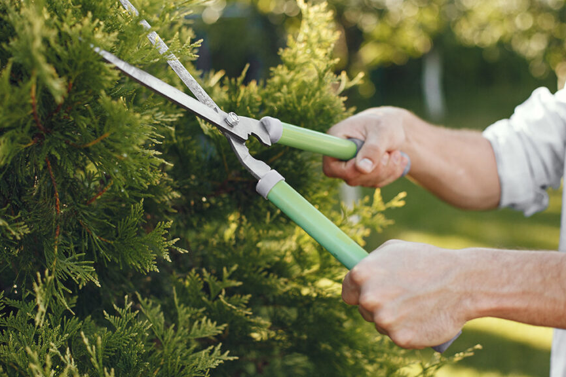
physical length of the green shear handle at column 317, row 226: 242 millimetres
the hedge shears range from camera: 816 millimetres
